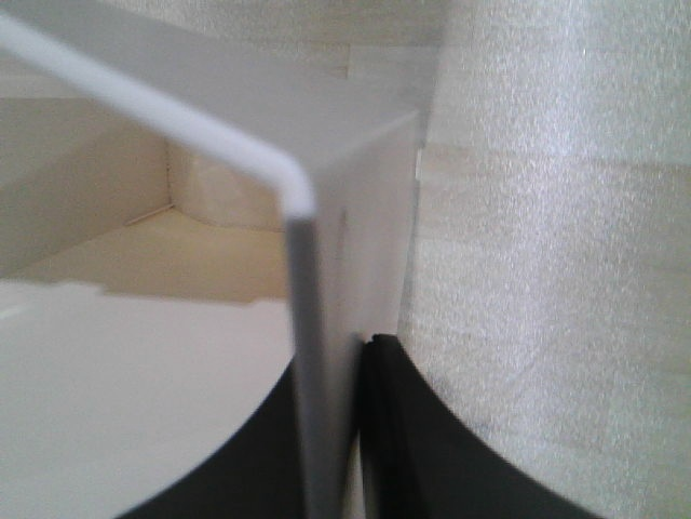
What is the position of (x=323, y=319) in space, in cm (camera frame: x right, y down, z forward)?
(-0.3, 1.0, 7.1)

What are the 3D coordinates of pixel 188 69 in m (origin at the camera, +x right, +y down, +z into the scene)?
(-0.029, -0.031, 0.097)

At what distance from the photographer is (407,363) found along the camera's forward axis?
0.10 m

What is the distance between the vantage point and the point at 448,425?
80 millimetres

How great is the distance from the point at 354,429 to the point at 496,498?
50mm

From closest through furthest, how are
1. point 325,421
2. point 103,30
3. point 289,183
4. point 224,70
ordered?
point 289,183
point 325,421
point 103,30
point 224,70

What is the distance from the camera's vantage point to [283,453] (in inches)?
2.84

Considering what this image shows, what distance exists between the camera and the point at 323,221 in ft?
0.21

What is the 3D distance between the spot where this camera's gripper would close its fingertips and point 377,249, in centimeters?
3.1

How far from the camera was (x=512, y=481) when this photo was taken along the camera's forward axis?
0.215 ft

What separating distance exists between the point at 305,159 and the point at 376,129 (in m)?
0.06

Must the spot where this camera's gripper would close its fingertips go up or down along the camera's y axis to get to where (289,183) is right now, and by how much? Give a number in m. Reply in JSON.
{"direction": "up", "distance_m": 0.036}

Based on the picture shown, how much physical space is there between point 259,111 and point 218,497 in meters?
0.06

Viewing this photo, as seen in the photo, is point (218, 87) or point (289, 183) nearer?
point (289, 183)

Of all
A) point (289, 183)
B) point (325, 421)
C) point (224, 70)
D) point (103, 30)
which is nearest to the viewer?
point (289, 183)

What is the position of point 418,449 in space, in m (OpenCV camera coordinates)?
(0.010, 0.028, 0.073)

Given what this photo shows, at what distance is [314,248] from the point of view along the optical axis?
0.203ft

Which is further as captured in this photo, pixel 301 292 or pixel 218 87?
pixel 218 87

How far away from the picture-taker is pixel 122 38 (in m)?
0.10

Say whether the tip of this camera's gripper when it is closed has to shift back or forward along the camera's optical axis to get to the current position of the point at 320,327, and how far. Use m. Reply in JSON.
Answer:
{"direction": "back", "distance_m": 0.049}

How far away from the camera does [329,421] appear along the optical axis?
8.1cm

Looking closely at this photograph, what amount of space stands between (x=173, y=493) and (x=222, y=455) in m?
0.01

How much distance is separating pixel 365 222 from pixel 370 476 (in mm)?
46

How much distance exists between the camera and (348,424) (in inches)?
4.31

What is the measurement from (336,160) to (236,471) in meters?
0.04

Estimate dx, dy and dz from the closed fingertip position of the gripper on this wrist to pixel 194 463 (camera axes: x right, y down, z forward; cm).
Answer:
(-6.9, 7.0, 12.4)

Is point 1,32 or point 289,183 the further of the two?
point 1,32
